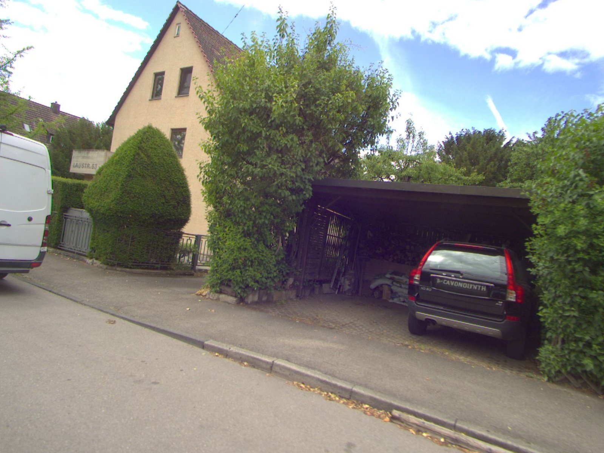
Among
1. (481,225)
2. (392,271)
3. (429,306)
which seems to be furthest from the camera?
(392,271)

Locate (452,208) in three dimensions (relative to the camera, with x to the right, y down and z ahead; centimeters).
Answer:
(292, -32, 719)

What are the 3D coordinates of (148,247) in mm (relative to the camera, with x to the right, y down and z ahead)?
(-4207, 549, 10201)

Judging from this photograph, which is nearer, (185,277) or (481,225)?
(481,225)

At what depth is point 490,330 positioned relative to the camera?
5441 millimetres

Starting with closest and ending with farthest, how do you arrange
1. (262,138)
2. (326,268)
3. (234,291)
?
(262,138) < (234,291) < (326,268)

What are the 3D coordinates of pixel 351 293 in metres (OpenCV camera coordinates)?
(1.45, 1.88, 10.82)

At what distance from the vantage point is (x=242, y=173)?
24.9 feet

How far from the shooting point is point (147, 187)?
9.53 m

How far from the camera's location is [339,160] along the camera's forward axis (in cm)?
944

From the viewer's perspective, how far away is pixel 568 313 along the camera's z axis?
4.46 m

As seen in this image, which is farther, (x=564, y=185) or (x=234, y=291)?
(x=234, y=291)

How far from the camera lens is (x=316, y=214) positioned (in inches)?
356

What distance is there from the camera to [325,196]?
8643 millimetres

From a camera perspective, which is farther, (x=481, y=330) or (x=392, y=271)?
(x=392, y=271)

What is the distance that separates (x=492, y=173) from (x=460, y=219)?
16.7 m

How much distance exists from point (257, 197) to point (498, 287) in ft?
14.6

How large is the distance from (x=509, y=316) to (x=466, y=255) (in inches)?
118

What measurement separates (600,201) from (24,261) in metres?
8.41

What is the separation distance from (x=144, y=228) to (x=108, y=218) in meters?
0.88

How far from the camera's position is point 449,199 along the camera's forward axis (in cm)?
654

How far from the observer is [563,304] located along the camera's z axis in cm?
459

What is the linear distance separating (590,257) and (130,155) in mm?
9541
